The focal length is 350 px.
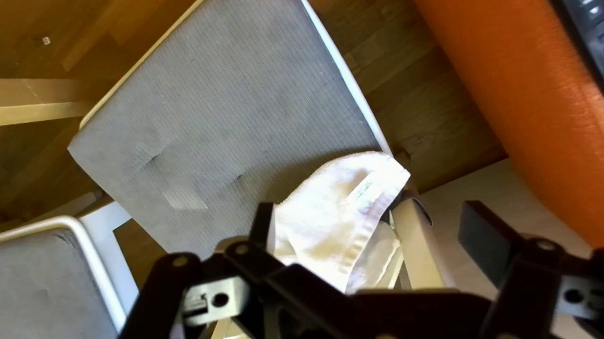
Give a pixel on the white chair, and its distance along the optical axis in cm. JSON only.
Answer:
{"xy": [226, 94], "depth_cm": 46.9}

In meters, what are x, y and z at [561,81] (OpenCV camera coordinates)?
(0.186, -0.066, 0.251)

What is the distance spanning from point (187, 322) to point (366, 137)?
0.380 m

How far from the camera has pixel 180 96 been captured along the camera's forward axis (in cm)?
48.0

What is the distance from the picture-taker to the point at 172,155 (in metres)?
0.512

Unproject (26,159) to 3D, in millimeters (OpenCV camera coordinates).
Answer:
(-850, -37, 1059)

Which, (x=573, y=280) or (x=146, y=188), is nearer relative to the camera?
(x=573, y=280)

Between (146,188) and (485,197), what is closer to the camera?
(146,188)

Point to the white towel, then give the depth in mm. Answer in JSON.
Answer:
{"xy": [331, 211], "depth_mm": 418}

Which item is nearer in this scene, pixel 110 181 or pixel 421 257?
pixel 421 257

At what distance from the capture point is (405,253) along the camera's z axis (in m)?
0.379

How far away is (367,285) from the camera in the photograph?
0.404m

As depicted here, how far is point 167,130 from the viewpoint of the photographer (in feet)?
1.640

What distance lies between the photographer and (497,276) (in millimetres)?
131

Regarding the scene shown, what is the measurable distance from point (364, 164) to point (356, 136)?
4.8 cm

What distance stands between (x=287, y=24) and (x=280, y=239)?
0.268 metres

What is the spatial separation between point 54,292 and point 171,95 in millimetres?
413

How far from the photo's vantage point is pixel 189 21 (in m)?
0.446

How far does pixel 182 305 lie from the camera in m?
0.092
